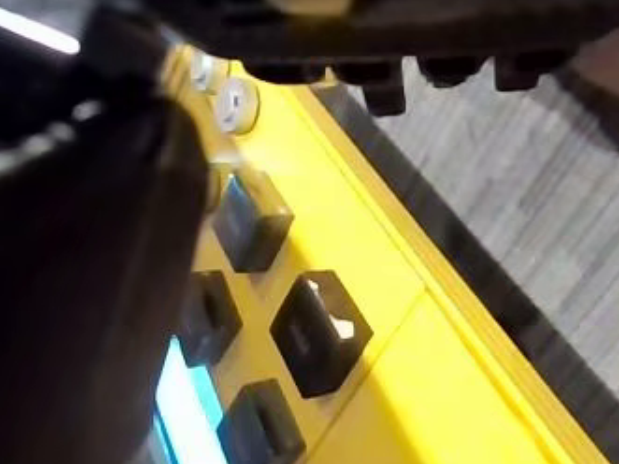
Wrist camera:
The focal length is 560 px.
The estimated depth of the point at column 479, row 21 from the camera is 62 mm.
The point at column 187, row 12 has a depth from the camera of 61 mm.
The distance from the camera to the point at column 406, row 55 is 72 mm.
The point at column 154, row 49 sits 61 mm from the camera.
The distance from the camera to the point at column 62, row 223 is 51 mm.
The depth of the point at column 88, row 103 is 55 mm.
